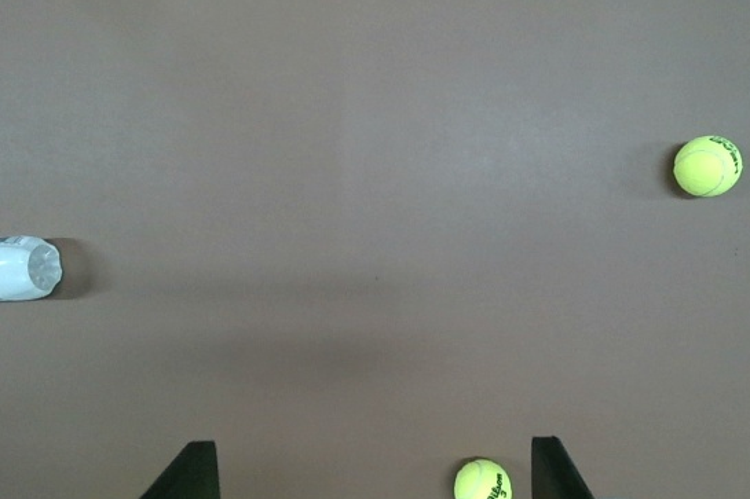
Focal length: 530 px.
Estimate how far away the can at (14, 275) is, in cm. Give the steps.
Actual size ≈ 7.2 cm
Endpoints: (13, 237), (15, 300)
Size in the image = sqrt((15 - 13)^2 + (300 - 237)^2) = 63 px
Depth = focal length * actual size / size in the image = 530 * 7.2 / 63 = 60.6 cm
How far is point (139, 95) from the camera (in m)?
0.626
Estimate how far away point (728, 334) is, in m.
0.640
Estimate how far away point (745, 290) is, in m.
0.633
